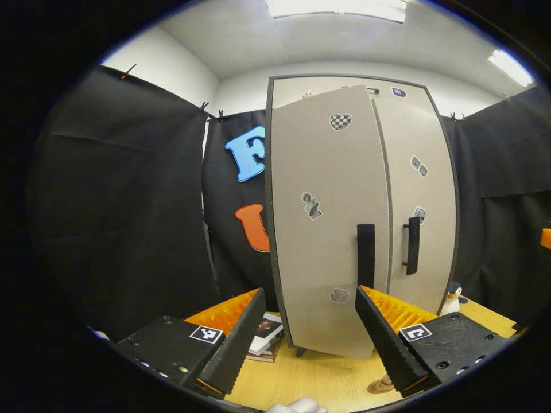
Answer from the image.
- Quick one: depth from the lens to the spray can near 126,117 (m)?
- I don't see any spray can in this image.
